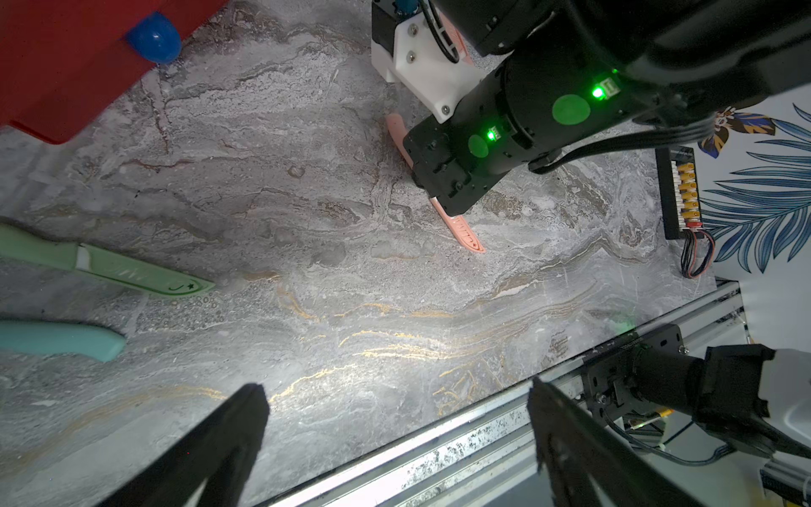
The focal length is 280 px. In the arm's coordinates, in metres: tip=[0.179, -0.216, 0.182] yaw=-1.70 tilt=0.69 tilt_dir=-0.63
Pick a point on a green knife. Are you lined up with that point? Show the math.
Green knife: at (111, 266)
Where the gripper would land if it went straight down: (328, 323)
Error right in the image: about -0.154 m
Error up in the image: about 0.046 m
Image right, in the arm's axes = (cos(yaw), sin(yaw)) = (cos(-1.70), sin(-1.70)) = (-0.129, -0.992)
Image up, in the arm's axes = (-sin(yaw), cos(yaw)) = (0.992, -0.129)
Move = error right * image right + error up * image up = -0.154 * (-0.129, -0.992) + 0.046 * (0.992, -0.129) = (0.065, 0.147) m
Goal = tip + move = (0.179, -0.216) + (0.065, 0.147) = (0.244, -0.069) m
Length of the move = sqrt(0.065^2 + 0.147^2) = 0.161 m
Lined up (within 0.02 m)? 0.161 >= 0.02, so no
